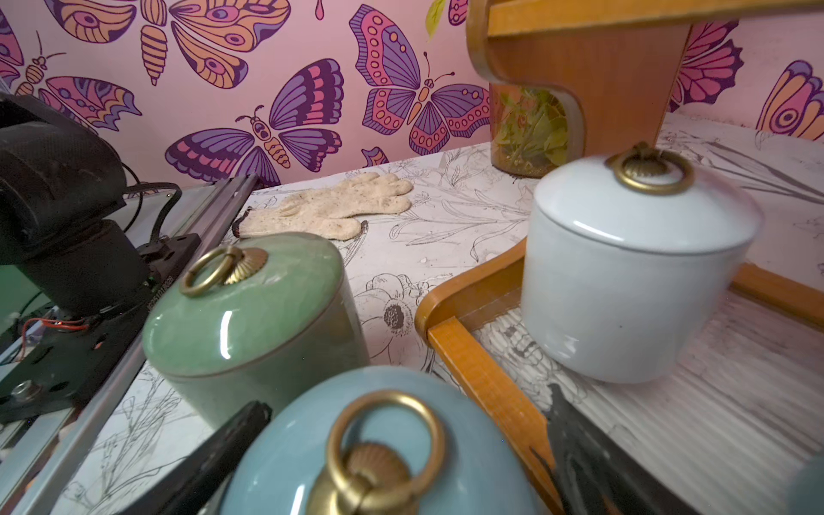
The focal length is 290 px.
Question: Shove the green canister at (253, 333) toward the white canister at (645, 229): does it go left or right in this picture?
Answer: right

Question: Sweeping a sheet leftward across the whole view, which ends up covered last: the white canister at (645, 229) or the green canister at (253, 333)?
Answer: the green canister

